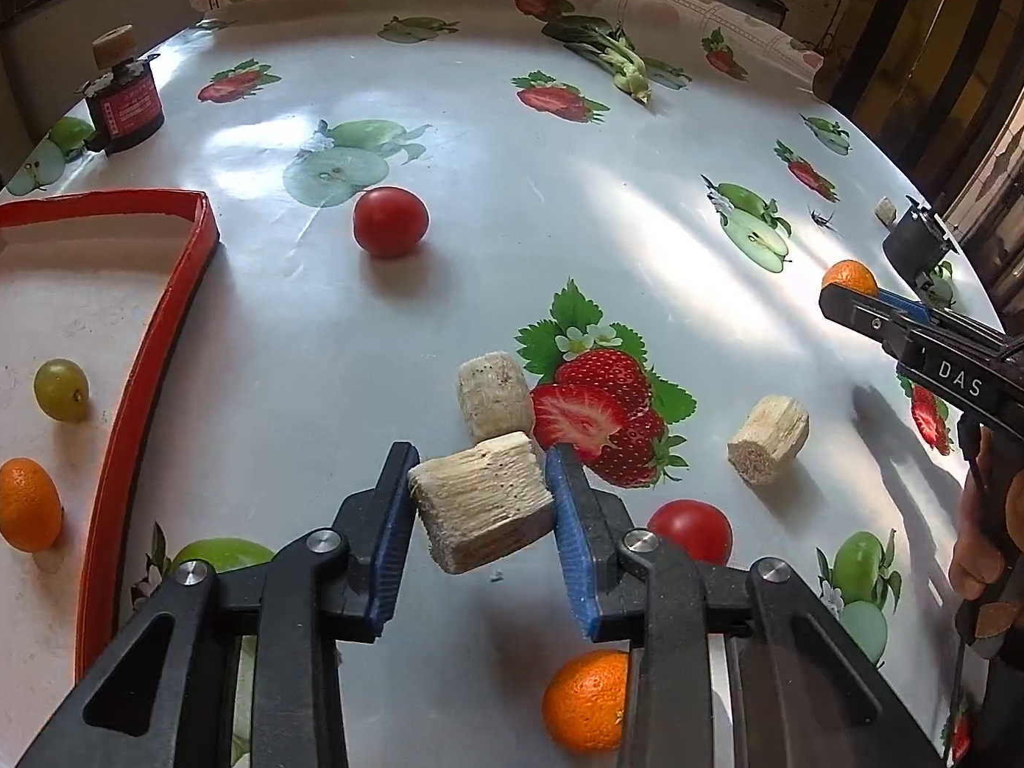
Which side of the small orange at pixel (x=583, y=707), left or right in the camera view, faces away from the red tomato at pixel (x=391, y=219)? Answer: Right.
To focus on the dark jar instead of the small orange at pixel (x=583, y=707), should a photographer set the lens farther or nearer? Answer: Farther.
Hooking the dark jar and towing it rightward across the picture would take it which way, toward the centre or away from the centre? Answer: Toward the centre.
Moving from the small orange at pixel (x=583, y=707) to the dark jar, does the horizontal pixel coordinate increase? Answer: No.
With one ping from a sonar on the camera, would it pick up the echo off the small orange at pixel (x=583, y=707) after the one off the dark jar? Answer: No.
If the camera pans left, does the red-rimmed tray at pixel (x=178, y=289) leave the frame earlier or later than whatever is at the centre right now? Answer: Later.
